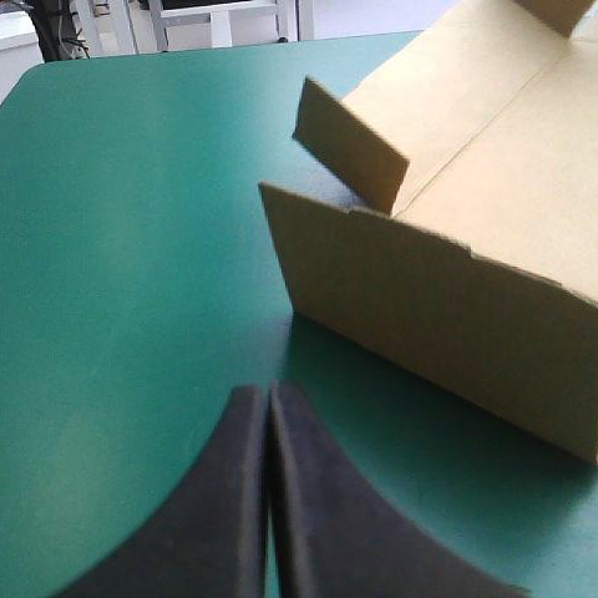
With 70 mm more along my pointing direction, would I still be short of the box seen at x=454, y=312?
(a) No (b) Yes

(b)

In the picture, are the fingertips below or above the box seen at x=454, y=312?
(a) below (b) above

(a)

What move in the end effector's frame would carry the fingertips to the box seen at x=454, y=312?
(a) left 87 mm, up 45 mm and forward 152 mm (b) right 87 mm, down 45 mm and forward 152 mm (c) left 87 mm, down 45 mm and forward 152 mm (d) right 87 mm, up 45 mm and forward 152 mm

(b)

